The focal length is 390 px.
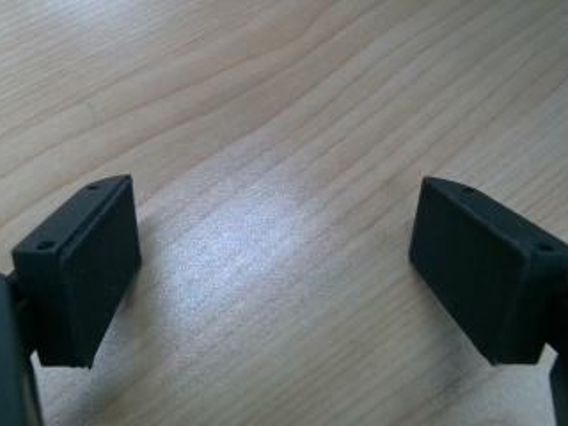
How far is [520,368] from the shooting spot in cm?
9.9

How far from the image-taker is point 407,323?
3.95 inches

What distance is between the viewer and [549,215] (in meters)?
0.117

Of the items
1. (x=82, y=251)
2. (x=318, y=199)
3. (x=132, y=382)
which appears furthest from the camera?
(x=318, y=199)

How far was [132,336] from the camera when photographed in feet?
0.300

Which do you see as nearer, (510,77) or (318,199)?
(318,199)

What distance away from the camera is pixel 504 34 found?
146 millimetres

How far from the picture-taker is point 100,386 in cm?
8.6

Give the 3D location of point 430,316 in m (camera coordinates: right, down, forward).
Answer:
(0.037, 0.027, 0.102)

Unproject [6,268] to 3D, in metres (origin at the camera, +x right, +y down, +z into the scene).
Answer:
(-0.073, 0.015, 0.094)

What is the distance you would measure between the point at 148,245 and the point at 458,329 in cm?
8.3

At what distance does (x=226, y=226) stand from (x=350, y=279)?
1.43 inches

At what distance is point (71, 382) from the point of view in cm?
8.6

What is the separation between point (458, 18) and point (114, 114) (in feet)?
0.421

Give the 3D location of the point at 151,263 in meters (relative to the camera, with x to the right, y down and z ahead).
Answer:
(-0.035, 0.013, 0.099)

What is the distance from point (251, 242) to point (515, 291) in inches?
2.39

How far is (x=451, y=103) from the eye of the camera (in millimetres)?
130

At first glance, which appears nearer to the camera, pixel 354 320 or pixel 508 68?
pixel 354 320

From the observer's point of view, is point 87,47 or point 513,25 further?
point 513,25

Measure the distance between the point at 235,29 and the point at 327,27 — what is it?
0.033 meters

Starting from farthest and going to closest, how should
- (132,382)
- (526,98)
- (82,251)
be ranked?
1. (526,98)
2. (132,382)
3. (82,251)

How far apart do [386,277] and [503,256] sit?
39 mm

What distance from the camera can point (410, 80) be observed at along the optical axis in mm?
132
